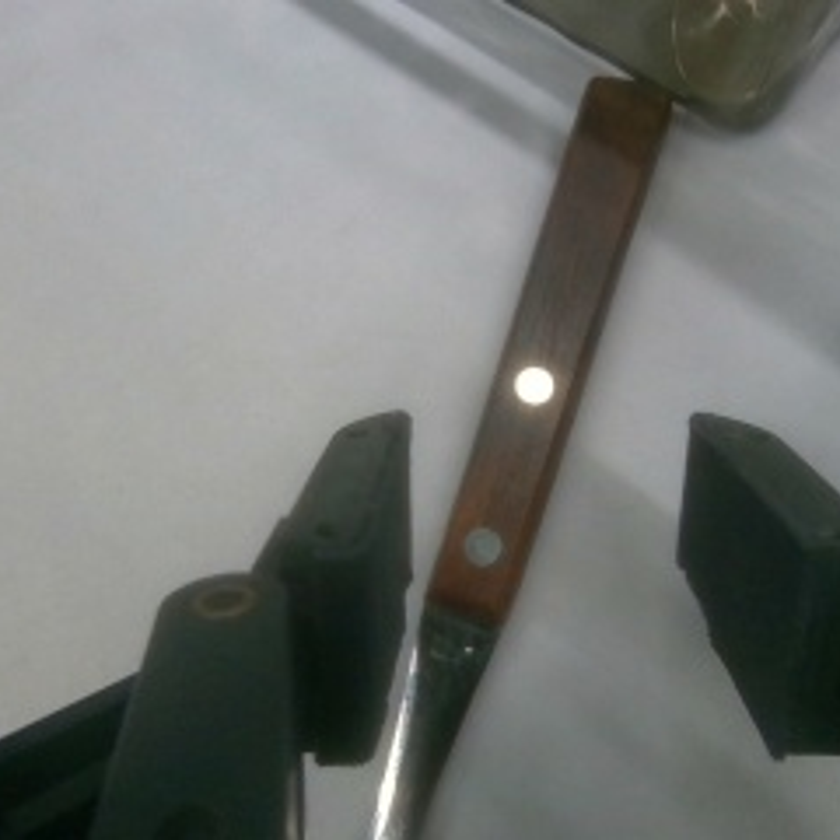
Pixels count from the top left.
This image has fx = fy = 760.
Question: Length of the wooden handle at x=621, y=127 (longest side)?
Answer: 97 mm

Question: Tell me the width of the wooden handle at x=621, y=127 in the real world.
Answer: 14 mm

